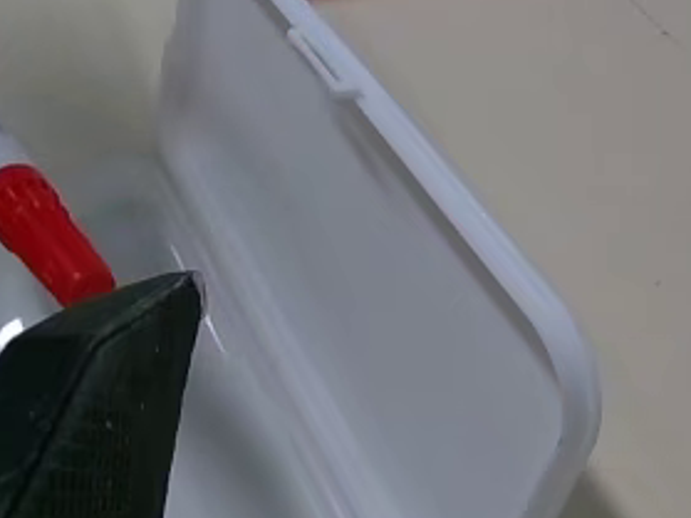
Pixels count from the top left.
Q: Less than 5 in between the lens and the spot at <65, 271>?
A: no
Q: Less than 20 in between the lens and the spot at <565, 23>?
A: yes
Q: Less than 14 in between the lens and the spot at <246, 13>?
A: yes
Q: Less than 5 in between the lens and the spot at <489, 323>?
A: no
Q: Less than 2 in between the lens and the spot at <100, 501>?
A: no
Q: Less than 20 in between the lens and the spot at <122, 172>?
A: yes
